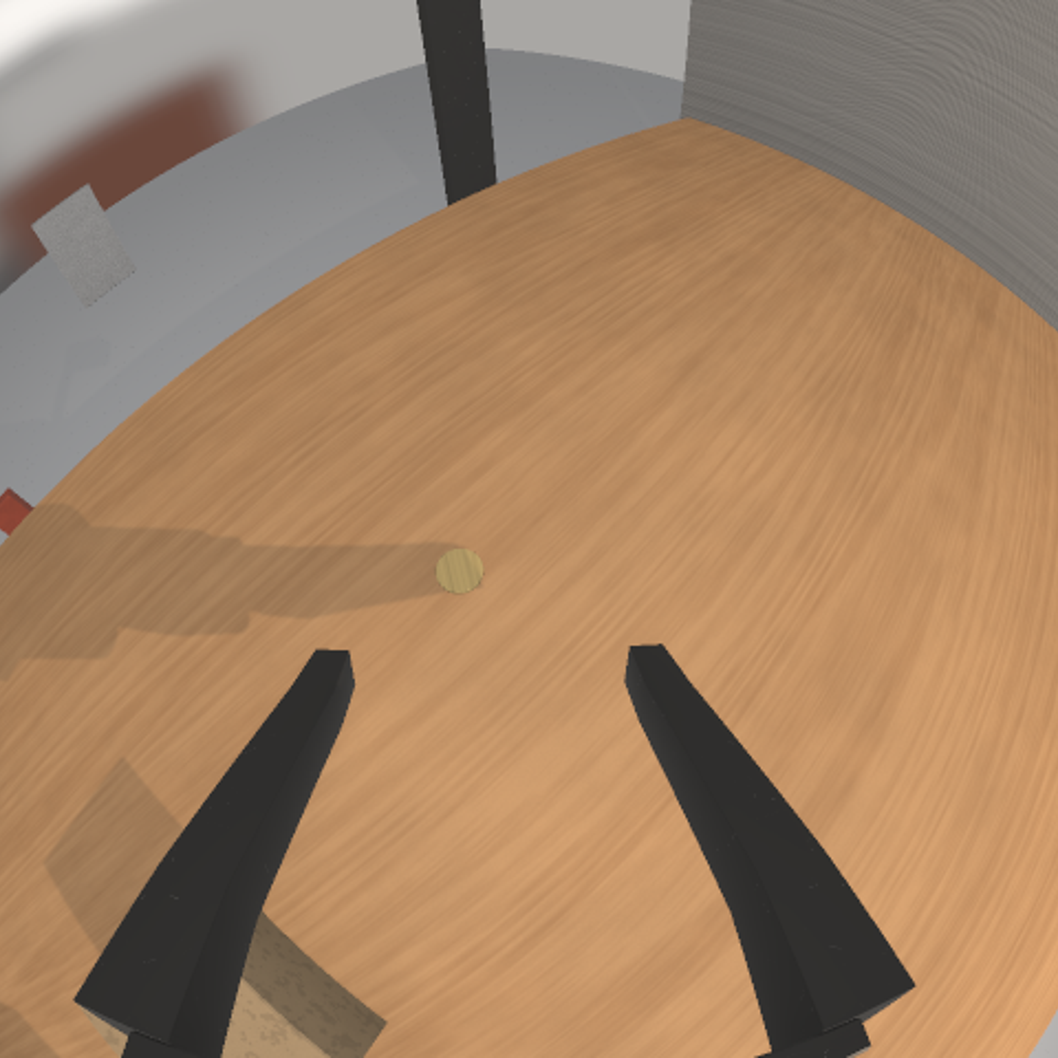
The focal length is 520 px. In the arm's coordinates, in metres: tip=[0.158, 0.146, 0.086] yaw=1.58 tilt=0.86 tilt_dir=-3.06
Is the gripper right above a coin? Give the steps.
Coin: pixel (459, 571)
Where the gripper would land if lowered vertically: (500, 700)
Offset right in the picture ≈ -0.015 m
Offset up in the picture ≈ 0.051 m
Picture right, in the arm's axes = (cos(yaw), sin(yaw)) = (cos(1.58), sin(1.58)) = (-0.009, 1.000)
Picture up, in the arm's axes = (-sin(yaw), cos(yaw)) = (-1.000, -0.009)
Move = offset right × picture right + offset up × picture up = -0.015 × (-0.009, 1.000) + 0.051 × (-1.000, -0.009) = (-0.051, -0.015) m
Target = tip + move = (0.158, 0.146) + (-0.051, -0.015) = (0.107, 0.131) m
Length of the move = √((-0.051)² + (-0.015)²) = 0.053 m
Lined up (within 0.02 m)? 0.053 ≥ 0.02, so no
